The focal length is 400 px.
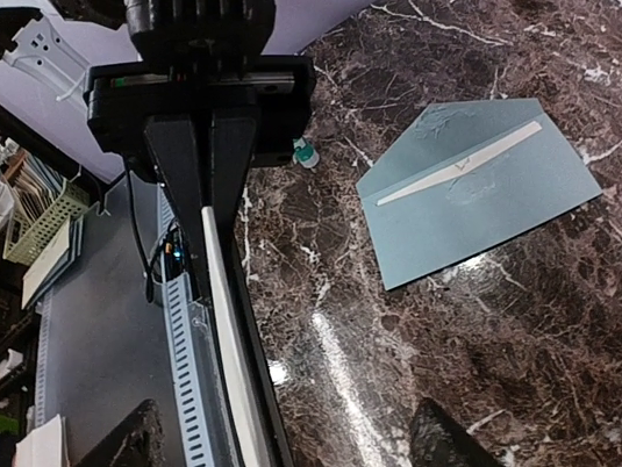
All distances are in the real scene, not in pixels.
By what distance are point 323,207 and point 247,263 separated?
0.110 metres

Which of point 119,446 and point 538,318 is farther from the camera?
point 538,318

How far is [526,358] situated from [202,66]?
0.290 meters

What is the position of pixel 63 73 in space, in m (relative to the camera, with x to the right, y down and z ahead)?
(-0.280, -0.181, 0.366)

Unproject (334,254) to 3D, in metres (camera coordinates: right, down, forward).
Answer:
(0.024, 0.022, 0.404)

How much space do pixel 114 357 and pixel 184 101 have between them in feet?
1.561

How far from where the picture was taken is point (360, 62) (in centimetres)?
53.5

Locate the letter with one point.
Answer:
(229, 336)

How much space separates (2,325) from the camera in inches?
97.10

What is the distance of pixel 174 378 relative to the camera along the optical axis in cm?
42.5

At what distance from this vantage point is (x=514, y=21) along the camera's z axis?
1.390ft

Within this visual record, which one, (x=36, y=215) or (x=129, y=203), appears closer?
(x=129, y=203)

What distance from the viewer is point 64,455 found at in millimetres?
441

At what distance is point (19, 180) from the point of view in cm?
78.8

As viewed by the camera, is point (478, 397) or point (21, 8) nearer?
point (478, 397)

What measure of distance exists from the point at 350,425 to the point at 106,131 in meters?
0.287

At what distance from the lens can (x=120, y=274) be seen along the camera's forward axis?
583 millimetres

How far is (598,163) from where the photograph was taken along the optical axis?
0.298 m

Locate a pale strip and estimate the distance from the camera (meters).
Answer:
[480,156], 0.365 meters
